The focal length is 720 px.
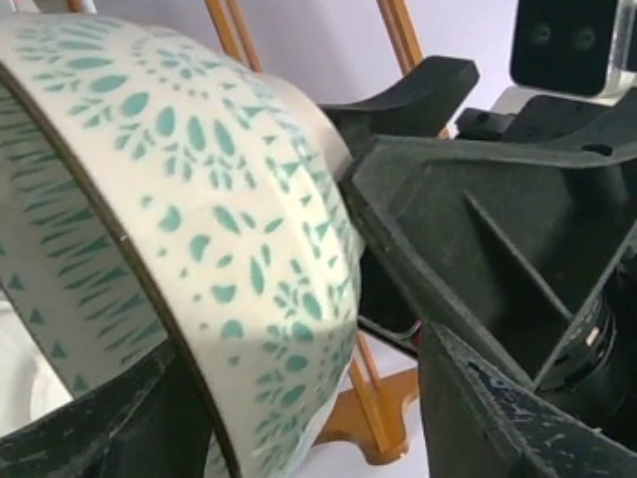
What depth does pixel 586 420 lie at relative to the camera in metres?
0.28

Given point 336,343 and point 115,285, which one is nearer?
point 336,343

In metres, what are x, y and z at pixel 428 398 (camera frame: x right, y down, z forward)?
(0.016, 0.023, 0.103)

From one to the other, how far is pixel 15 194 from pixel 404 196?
0.10 meters

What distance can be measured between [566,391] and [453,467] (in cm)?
19.6

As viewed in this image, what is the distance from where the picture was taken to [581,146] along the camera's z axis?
0.20 metres

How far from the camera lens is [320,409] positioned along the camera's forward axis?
0.424 feet

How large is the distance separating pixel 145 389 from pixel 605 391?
0.22 metres

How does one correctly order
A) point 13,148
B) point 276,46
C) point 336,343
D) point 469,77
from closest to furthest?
point 336,343 < point 13,148 < point 469,77 < point 276,46

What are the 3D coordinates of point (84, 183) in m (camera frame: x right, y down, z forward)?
(-0.032, -0.008, 0.097)

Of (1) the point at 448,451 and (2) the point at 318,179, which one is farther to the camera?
(2) the point at 318,179

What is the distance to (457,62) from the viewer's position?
263 mm

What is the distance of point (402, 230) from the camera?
0.520 feet

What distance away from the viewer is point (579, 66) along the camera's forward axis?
0.850 feet

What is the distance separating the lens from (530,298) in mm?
186

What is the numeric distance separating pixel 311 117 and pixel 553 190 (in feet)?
0.26

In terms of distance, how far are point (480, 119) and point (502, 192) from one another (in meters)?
0.09

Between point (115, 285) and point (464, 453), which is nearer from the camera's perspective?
point (464, 453)

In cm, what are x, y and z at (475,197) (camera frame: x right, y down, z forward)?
(3.8, -1.0, 17.1)

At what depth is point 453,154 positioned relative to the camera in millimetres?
164

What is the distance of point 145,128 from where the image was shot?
0.11 m

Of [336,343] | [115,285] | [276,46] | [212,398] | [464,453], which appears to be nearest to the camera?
[464,453]
